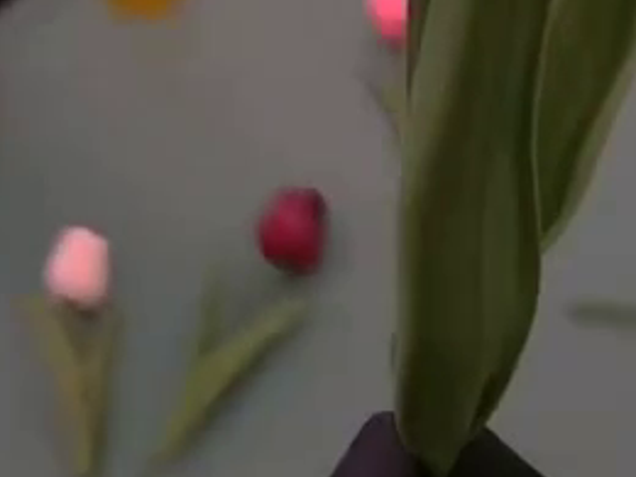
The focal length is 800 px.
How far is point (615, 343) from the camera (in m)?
0.350
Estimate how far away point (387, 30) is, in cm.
49.0
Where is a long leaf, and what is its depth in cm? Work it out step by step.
Location: (226, 365)
Endpoints: (166, 433), (287, 298)
Size in the image = sqrt((287 - 166)**2 + (433 - 298)**2) = 181 px
True size ~ 8.8 cm
Distance from the camera = focal length * true size / size in the image = 800 * 8.8 / 181 = 38.9 cm
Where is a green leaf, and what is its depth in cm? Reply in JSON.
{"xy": [485, 311], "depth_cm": 9.1}
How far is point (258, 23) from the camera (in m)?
0.547
